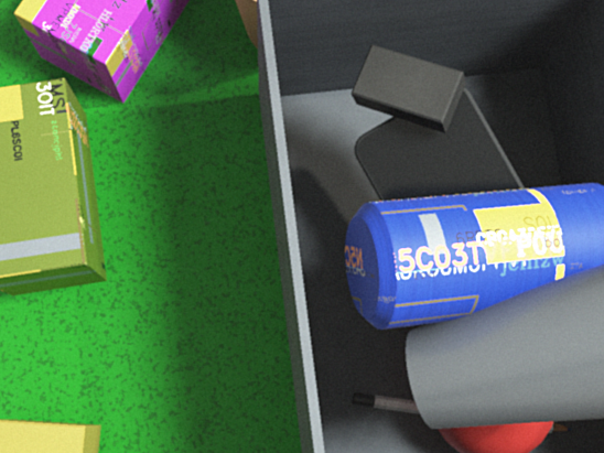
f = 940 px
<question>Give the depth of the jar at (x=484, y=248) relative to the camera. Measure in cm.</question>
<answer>43.8 cm</answer>
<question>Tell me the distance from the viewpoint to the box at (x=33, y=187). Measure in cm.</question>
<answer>55.2 cm</answer>
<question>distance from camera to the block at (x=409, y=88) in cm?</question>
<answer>50.1 cm</answer>
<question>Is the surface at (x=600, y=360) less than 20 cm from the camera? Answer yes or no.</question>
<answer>no</answer>
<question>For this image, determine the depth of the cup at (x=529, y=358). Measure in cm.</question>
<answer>42.2 cm</answer>
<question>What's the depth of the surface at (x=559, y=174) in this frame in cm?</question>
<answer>63.8 cm</answer>
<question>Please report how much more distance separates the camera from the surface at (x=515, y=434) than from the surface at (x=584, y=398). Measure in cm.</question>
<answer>11.2 cm</answer>
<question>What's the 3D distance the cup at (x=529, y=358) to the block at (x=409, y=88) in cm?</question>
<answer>16.1 cm</answer>
